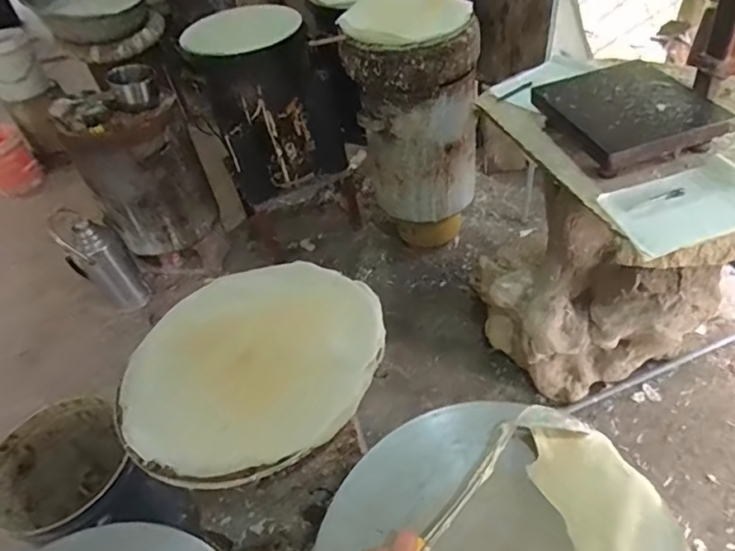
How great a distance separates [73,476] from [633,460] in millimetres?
1464

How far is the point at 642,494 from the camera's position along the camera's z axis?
1.796 ft

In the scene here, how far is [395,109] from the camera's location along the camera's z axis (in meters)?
1.65

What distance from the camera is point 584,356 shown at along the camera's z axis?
1.58m

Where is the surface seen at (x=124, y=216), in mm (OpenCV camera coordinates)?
(-878, -215, 2044)

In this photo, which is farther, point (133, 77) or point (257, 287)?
point (133, 77)

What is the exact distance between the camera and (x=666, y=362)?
5.258 ft

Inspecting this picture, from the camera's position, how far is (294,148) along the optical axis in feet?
6.76

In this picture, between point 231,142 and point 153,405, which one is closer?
point 153,405

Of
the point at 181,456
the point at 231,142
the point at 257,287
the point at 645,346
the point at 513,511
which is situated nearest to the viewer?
the point at 513,511

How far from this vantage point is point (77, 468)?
55.97 inches

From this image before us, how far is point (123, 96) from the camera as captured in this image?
1907 millimetres

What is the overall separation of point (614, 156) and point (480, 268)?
753 mm

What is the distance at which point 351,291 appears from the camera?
2.750ft

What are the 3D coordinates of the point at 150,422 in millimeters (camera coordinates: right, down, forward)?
(-301, 206, 781)

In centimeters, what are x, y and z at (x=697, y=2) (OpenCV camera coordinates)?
(147.9, -122.8, 227.9)

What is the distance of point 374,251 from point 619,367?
3.523ft

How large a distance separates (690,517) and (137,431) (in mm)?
1312

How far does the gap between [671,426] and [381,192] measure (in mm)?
1195

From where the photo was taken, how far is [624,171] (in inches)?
43.86

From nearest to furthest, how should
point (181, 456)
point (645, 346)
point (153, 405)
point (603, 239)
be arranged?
point (181, 456) < point (153, 405) < point (603, 239) < point (645, 346)

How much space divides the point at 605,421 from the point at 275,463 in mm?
1171

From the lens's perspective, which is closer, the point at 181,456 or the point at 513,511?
the point at 513,511
